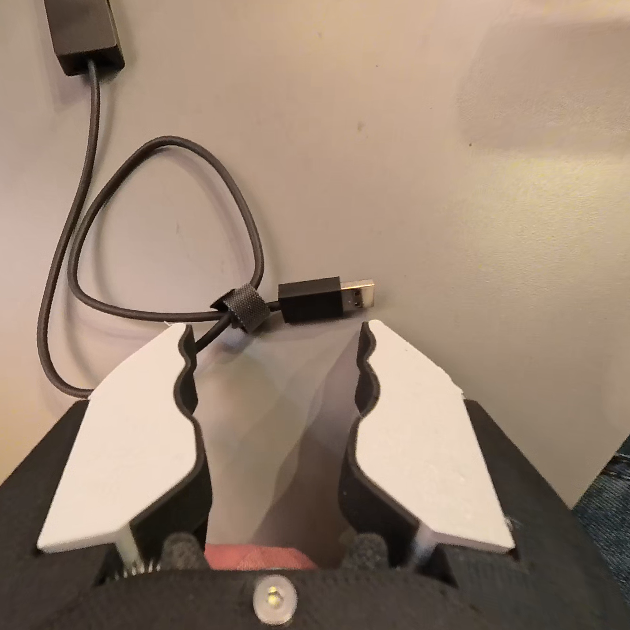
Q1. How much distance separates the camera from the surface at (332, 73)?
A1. 18.0 cm

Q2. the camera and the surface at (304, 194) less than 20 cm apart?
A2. yes

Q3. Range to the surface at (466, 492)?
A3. 6.7 cm

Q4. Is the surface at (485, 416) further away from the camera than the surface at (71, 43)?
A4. no

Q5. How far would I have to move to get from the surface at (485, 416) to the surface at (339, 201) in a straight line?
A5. 11.0 cm

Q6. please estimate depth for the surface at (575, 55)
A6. 17.0 cm

